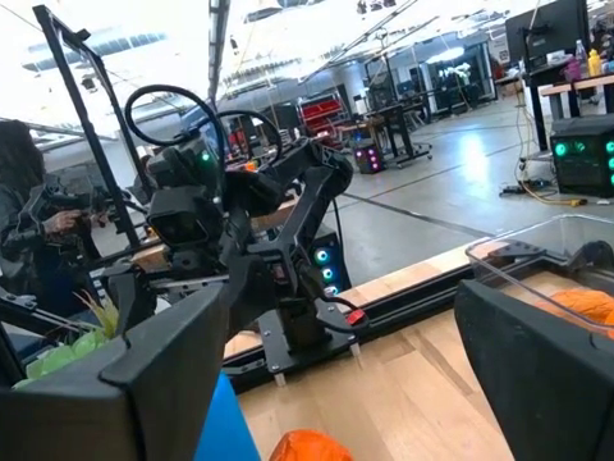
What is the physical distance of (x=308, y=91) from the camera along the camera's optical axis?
17.573ft

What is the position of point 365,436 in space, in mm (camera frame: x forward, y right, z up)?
(412, 58, -204)

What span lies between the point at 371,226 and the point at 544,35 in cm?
217.5

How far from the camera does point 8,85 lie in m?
4.004

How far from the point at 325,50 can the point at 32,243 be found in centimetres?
437.0

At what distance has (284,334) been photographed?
1.889ft

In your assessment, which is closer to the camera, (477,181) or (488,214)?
(488,214)

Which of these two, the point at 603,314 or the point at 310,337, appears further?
the point at 310,337

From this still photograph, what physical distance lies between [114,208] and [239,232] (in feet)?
5.587

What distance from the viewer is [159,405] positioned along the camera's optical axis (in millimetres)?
68

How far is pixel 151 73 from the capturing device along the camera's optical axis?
448.9 cm

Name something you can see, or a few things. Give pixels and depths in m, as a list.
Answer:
- person (18, 205): 1.678 m

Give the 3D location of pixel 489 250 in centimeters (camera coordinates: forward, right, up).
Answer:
(67.2, 29.6, -3.2)

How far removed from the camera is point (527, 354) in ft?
0.256

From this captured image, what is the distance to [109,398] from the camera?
54 millimetres

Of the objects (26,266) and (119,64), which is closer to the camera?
(26,266)

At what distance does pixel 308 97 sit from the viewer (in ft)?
17.573

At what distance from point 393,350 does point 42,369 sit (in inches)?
15.46
